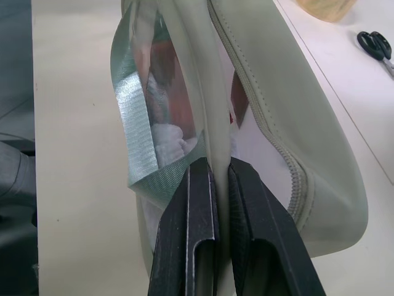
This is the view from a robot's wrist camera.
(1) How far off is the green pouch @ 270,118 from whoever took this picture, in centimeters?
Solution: 10.8 cm
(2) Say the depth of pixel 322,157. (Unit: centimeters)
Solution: 10.4 cm
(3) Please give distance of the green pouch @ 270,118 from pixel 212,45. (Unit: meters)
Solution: 0.040 m
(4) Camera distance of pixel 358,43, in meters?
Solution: 0.440 m
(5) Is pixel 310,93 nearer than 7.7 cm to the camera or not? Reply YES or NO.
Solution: NO
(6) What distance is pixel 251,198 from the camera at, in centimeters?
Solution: 6.7 cm
